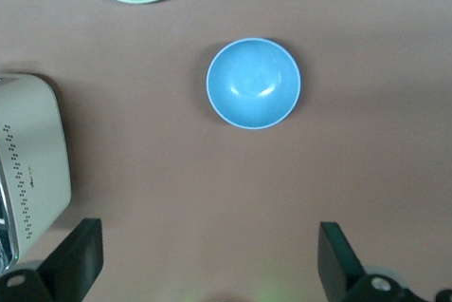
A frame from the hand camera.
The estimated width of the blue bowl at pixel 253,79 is 13.6 cm.
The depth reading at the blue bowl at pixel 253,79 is 56.7 cm.
